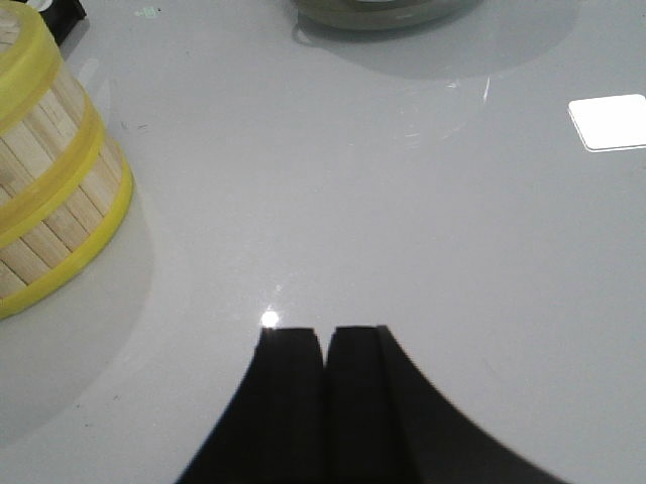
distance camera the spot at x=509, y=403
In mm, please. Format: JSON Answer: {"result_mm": 263}
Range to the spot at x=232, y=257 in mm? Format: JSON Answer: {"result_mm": 360}
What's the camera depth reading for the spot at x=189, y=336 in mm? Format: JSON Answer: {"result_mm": 323}
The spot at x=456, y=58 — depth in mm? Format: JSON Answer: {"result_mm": 479}
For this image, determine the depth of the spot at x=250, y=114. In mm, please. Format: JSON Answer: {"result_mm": 477}
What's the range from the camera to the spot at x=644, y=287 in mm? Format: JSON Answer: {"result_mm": 291}
